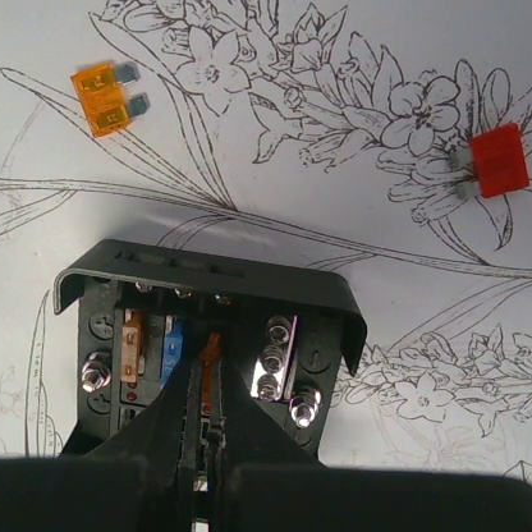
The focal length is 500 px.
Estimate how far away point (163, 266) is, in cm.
14.8
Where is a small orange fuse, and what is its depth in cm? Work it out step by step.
Pixel: (109, 111)
Opposite edges: (100, 65), (124, 127)
Size in the image = sqrt((124 - 100)^2 + (127 - 65)^2) = 66 px
Physical size: about 1.9 cm
Depth = focal length * physical size / size in the image = 500 * 1.9 / 66 = 14.4 cm
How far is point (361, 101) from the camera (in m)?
0.144
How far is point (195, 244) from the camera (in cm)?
16.6
